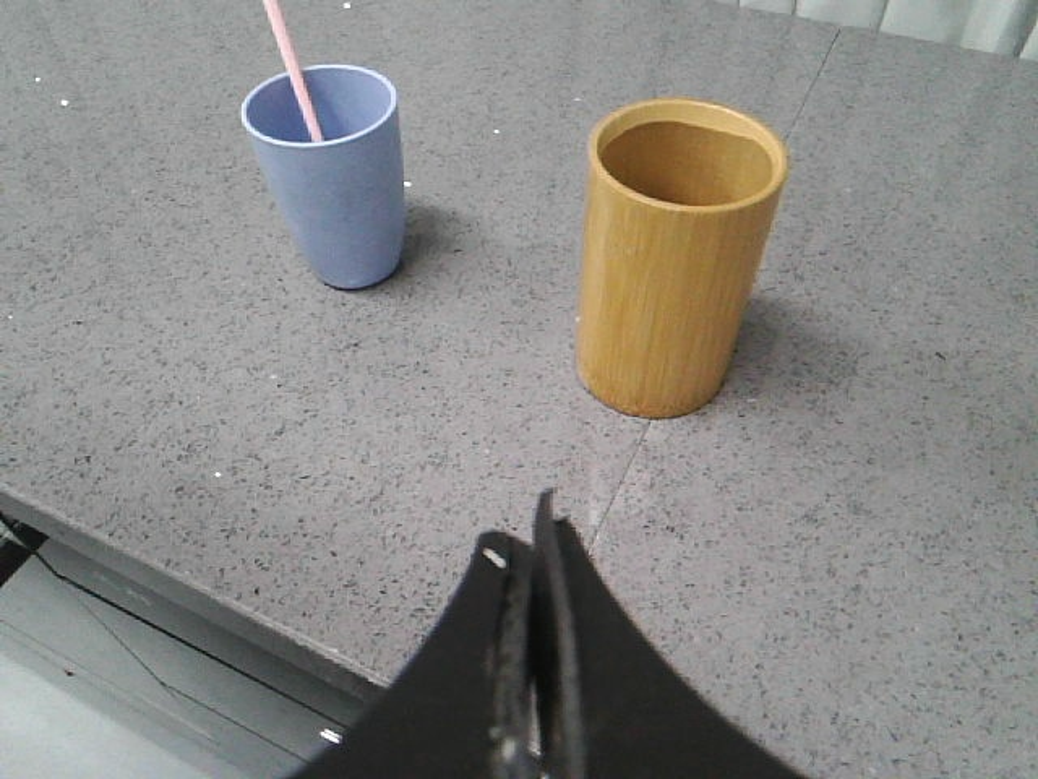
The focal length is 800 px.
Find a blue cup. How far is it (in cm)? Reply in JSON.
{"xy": [336, 187], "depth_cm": 40.3}
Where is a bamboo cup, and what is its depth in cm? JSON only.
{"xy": [686, 177], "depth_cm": 37.7}
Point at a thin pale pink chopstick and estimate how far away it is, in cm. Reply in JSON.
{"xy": [308, 109], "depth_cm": 43.0}
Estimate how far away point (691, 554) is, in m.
0.353
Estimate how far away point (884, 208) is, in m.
0.515
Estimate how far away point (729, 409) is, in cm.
40.6
